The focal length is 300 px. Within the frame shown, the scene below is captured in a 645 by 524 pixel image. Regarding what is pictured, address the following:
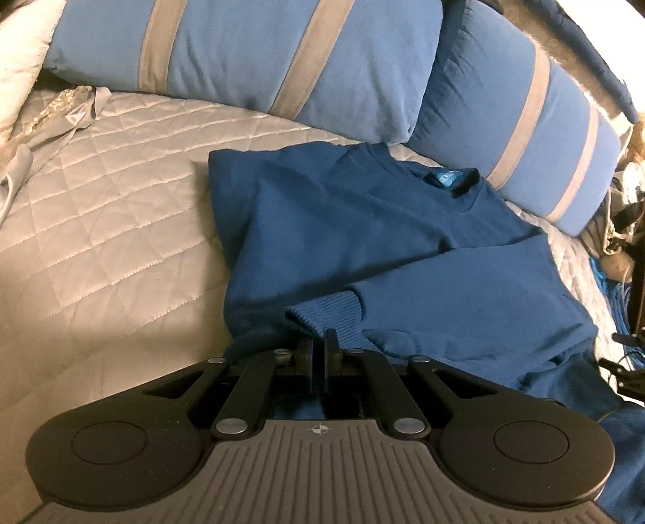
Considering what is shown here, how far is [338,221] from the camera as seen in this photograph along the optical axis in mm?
245

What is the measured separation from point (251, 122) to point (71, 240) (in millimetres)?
274

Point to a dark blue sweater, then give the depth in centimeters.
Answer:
[363,226], 24.9 centimeters

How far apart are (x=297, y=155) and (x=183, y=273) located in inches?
7.23

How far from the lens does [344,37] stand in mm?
302

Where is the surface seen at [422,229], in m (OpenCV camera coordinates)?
(0.095, -0.037, 0.267)

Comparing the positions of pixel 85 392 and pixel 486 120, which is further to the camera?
pixel 486 120

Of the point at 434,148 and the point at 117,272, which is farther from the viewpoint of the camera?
the point at 434,148

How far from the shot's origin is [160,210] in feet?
0.737

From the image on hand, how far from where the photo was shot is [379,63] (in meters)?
0.333

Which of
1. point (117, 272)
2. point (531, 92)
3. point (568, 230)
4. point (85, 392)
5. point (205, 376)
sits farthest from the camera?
point (568, 230)

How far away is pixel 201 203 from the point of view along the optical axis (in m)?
0.244

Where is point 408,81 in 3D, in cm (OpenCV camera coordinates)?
(12.9, -27.4, 35.9)

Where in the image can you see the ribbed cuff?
(327, 312)

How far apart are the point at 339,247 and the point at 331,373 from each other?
146mm

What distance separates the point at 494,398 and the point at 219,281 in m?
0.185

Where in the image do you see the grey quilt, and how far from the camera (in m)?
(101, 222), 0.195 m

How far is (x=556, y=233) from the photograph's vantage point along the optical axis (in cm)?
51.5

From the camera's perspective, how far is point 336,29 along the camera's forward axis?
293 mm

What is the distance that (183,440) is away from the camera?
0.166 feet
